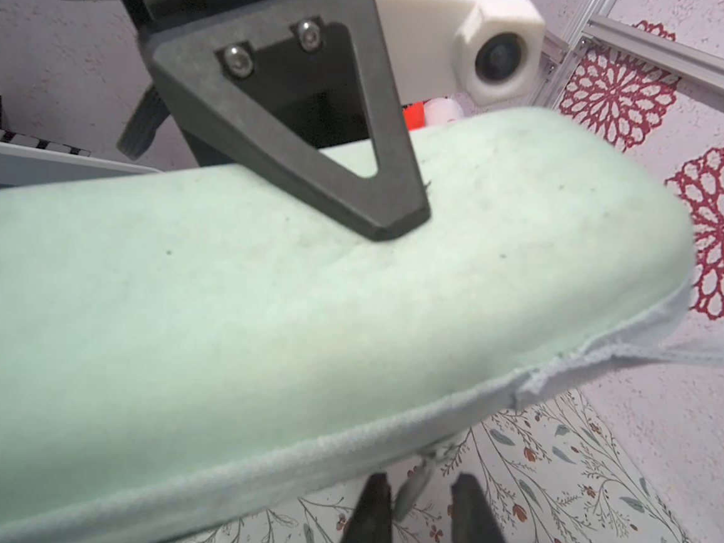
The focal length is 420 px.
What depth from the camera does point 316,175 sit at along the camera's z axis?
4.34 inches

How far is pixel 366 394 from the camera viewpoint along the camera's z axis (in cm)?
8.6

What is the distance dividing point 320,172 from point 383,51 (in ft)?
0.146

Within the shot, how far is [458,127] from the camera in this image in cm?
12.6

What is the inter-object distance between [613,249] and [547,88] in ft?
2.486

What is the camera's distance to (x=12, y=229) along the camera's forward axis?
11.1cm

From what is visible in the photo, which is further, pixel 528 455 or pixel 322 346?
pixel 528 455

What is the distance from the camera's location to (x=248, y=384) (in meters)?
0.084

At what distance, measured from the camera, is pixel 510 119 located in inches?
4.97

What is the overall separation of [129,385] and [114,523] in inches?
0.89

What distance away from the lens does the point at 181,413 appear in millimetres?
82

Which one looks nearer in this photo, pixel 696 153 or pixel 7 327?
pixel 7 327

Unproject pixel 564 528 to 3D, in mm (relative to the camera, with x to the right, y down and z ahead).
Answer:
(195, 229, 383)

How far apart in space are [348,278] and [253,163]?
0.046 meters

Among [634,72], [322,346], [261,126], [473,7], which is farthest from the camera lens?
[634,72]

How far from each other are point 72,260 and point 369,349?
0.070 meters

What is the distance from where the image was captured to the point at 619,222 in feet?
0.313

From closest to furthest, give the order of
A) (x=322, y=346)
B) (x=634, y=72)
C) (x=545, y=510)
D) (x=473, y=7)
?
1. (x=322, y=346)
2. (x=473, y=7)
3. (x=545, y=510)
4. (x=634, y=72)

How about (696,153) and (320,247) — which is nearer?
(320,247)

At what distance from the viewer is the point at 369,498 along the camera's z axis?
8.8 centimetres

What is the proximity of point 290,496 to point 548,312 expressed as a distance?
66mm

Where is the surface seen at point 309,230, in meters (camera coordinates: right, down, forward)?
(-0.012, -0.010, 0.107)

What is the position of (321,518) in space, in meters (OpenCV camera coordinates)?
(-0.027, 0.165, 0.313)
